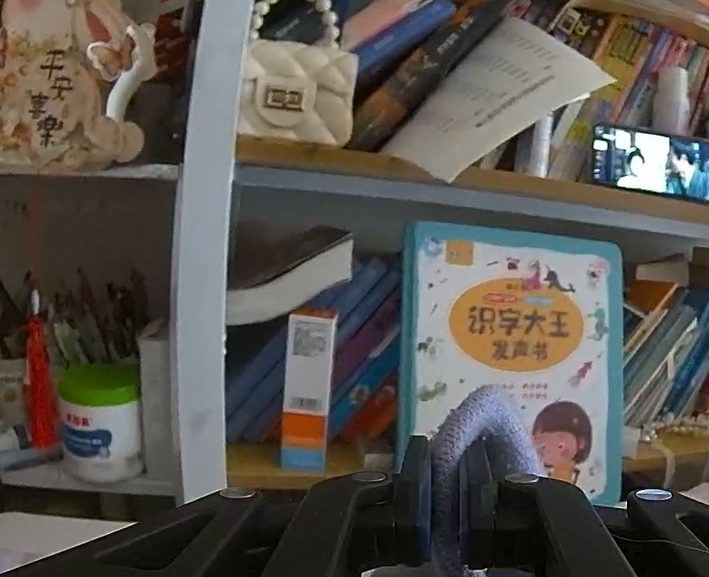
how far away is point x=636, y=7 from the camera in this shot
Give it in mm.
565 millimetres

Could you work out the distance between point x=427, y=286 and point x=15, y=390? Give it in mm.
469 millimetres

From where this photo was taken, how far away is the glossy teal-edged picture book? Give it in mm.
564 millimetres

